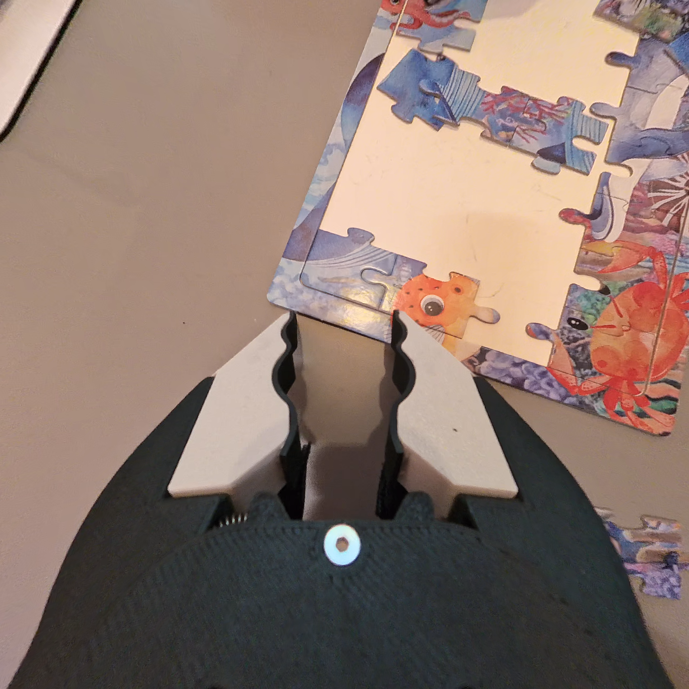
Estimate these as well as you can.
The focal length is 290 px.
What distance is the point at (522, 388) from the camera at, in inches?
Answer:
5.9 in
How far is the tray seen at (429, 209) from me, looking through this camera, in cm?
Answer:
16.4 cm
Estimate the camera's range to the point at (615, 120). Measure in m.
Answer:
0.166 m
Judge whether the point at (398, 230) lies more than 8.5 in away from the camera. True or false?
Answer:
false
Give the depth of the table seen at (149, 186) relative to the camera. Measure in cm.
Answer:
17.4 cm
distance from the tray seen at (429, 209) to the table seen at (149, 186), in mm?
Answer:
166 mm
